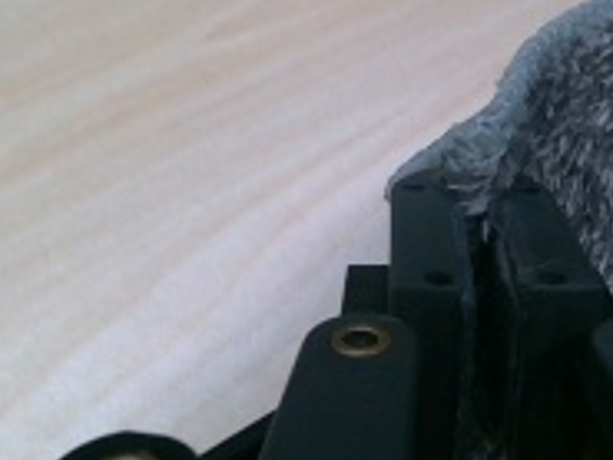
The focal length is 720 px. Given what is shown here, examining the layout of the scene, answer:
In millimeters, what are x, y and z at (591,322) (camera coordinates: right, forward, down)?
(31, 74, 10)

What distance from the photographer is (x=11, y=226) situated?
183 mm

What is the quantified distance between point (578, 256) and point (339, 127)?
0.393ft

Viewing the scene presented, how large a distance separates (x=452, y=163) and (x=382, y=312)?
2.4cm

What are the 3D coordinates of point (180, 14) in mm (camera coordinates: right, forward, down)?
(-37, 220, -65)

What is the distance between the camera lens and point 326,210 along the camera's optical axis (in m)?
0.179

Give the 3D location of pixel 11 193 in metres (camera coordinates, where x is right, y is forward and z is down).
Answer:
(-0.072, 0.189, -0.009)

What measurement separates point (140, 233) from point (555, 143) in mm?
108

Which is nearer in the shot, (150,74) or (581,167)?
(581,167)

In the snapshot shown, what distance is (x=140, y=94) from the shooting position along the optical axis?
0.203 meters

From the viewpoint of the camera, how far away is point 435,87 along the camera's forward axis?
19.8 centimetres

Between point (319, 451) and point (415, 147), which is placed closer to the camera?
point (319, 451)

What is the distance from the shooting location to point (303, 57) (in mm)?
207

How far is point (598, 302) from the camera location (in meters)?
0.074

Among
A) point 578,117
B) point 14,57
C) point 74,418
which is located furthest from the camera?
point 14,57

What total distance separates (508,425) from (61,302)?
0.119 meters

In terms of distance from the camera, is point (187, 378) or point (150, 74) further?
point (150, 74)

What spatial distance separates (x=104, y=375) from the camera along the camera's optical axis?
0.528 feet

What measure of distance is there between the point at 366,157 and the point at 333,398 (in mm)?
128

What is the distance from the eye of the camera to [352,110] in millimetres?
195

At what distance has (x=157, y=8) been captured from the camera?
0.728 feet

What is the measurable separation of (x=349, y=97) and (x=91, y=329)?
89 mm

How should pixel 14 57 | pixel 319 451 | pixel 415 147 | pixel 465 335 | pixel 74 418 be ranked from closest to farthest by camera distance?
pixel 319 451 → pixel 465 335 → pixel 74 418 → pixel 415 147 → pixel 14 57
